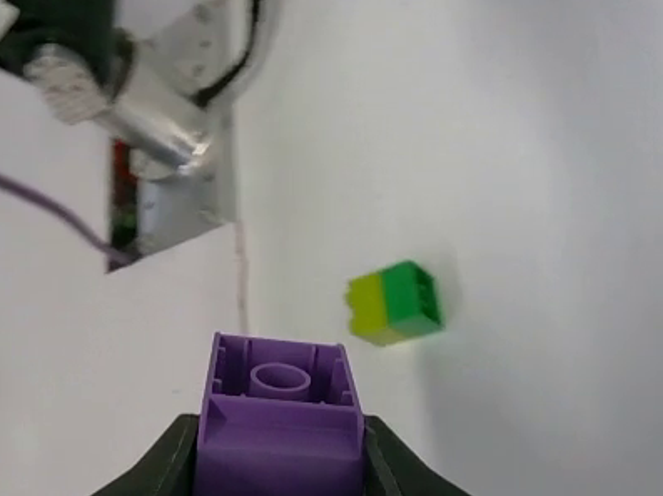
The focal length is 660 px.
(1) The green-yellow lego at [391, 303] or the purple end brick at [281, 433], farther from camera?
Solution: green-yellow lego
(2) What's the green-yellow lego at [391, 303]'s width (cm)? Digits only.
Solution: 4.5
